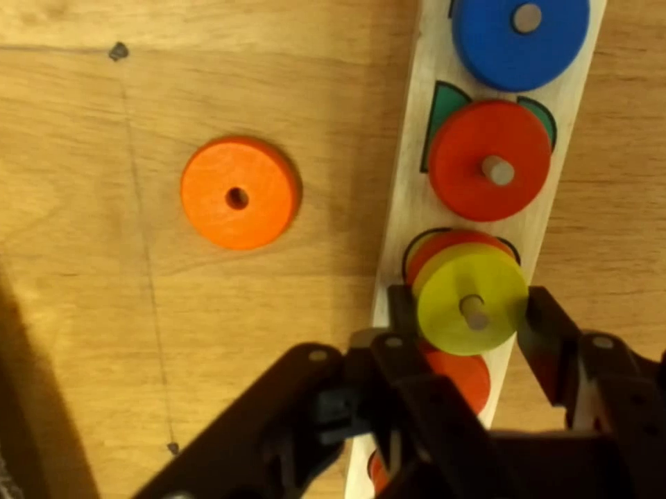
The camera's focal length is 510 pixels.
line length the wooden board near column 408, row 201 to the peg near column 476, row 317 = 42 mm.
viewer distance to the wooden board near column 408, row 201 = 159 mm.
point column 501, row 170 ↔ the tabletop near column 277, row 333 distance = 108 mm.
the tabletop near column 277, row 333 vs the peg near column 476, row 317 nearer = The peg.
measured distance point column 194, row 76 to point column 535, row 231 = 120 mm.
